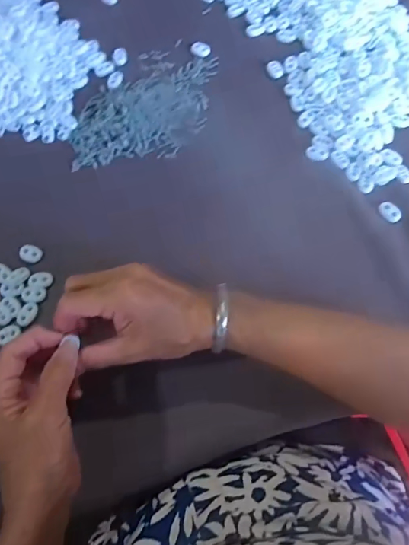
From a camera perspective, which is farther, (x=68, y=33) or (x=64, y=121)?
(x=68, y=33)

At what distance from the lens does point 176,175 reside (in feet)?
1.961

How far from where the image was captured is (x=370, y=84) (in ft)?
1.557

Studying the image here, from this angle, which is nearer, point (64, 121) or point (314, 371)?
point (314, 371)

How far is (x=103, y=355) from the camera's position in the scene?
13.27 inches

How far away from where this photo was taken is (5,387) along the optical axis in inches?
12.29

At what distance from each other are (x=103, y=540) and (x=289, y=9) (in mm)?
606

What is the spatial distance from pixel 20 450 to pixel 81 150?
0.317m

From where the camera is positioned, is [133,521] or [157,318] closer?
[157,318]

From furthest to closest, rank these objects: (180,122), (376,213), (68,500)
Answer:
(180,122) > (376,213) > (68,500)

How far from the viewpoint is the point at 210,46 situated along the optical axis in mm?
527

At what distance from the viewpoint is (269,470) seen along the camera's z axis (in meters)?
0.357

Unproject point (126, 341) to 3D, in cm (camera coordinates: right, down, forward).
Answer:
(-6.0, 5.3, 33.4)

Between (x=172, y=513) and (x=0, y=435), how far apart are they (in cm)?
14.2

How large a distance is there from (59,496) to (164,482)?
0.269ft

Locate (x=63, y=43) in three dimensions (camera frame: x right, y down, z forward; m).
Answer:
(-0.168, -0.274, 0.518)

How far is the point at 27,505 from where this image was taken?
27.8cm

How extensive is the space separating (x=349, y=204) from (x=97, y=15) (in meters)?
0.409

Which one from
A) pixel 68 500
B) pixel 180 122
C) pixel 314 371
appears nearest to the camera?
pixel 68 500

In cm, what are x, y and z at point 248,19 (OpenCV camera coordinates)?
(5.5, -31.4, 54.0)

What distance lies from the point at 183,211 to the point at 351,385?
0.341 meters

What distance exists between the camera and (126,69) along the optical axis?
52.1 cm

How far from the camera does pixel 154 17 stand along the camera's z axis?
1.835 ft
